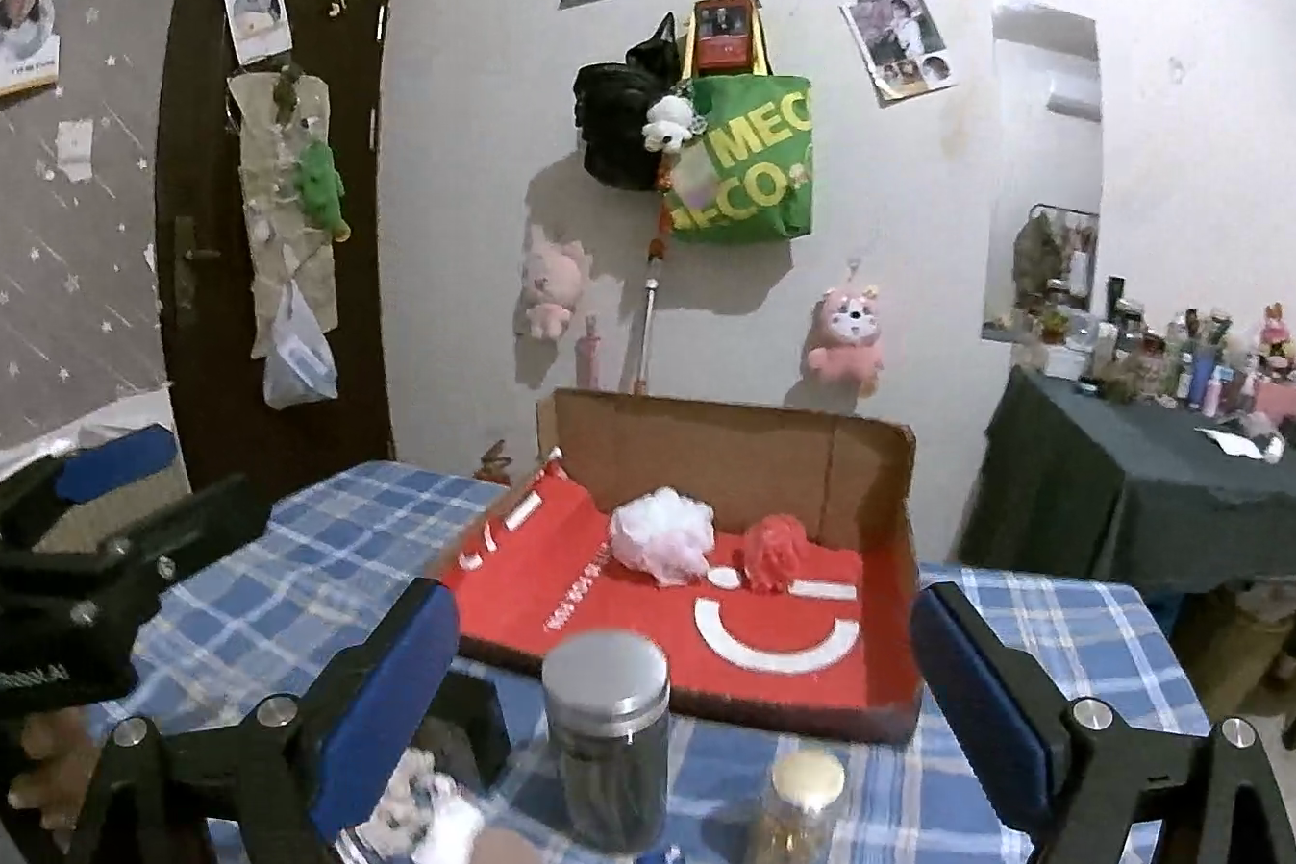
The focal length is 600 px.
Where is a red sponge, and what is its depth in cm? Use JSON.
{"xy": [773, 544], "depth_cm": 50.0}
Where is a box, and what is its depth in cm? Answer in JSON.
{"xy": [533, 574], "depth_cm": 49.8}
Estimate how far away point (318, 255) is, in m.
1.381
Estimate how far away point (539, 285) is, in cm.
146.3
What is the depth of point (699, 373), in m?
1.524
